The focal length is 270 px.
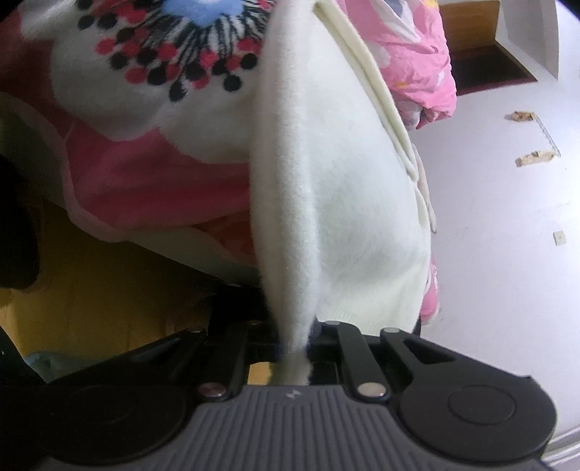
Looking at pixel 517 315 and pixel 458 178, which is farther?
pixel 458 178

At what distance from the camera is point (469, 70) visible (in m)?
1.765

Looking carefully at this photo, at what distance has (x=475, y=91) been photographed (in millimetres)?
1667

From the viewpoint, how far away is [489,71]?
5.299 feet

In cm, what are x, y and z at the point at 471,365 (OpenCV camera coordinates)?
(5.3, 3.4, 6.2)

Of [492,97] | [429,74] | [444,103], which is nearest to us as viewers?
[429,74]

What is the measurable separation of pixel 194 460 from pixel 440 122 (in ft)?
7.940

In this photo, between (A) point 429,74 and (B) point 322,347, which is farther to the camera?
(A) point 429,74

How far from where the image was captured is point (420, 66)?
0.543 metres

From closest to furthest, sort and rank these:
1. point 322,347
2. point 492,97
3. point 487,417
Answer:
1. point 487,417
2. point 322,347
3. point 492,97

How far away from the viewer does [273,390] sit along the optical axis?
0.062m

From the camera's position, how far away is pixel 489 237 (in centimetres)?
136.2

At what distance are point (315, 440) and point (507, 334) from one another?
1.713m

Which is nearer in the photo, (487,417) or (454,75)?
(487,417)

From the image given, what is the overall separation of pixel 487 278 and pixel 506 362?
53.4 cm

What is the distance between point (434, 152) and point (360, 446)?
7.101 feet

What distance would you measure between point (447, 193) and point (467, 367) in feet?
6.232

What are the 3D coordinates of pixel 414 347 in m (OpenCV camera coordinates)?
(0.043, 0.034, 0.083)

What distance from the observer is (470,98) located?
66.28 inches

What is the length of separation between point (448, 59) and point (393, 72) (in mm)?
367

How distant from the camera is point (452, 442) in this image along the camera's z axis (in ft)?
0.123

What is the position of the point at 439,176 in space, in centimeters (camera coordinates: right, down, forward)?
(106.1, -52.2, 167.8)

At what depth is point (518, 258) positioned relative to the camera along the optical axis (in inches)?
47.59
